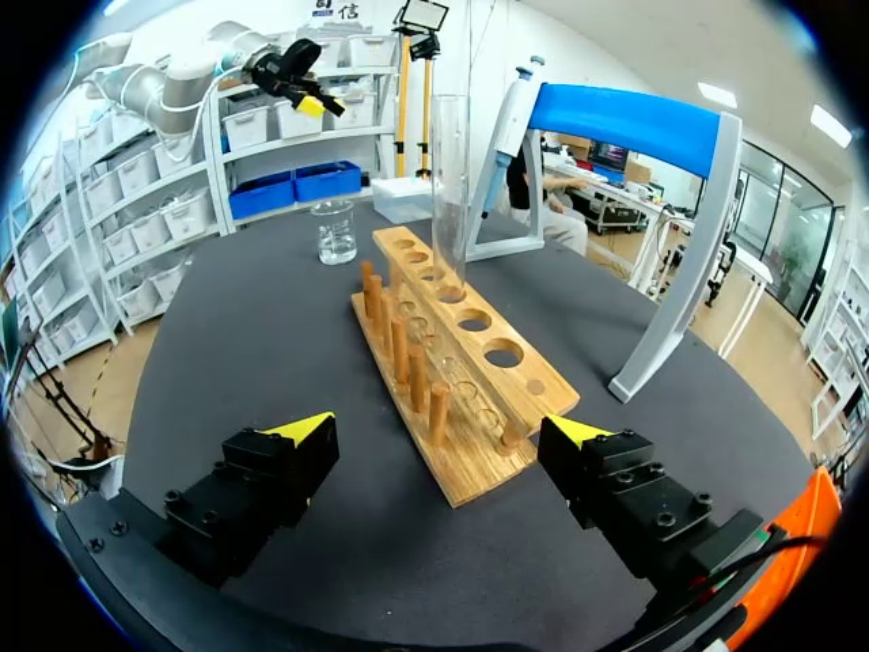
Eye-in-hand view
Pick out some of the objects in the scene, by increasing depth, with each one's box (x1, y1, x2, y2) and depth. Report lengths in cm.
1. wooden test tube rack: [352, 227, 580, 508]; 21.5 cm
2. glass beaker: [311, 200, 357, 265]; 35.3 cm
3. white plastic bin: [223, 106, 269, 151]; 110.7 cm
4. white plastic bin: [274, 101, 323, 139]; 118.2 cm
5. white plastic bin: [325, 92, 376, 129]; 134.1 cm
6. blue plastic bin: [229, 171, 296, 220]; 135.6 cm
7. blue plastic bin: [295, 160, 361, 202]; 149.7 cm

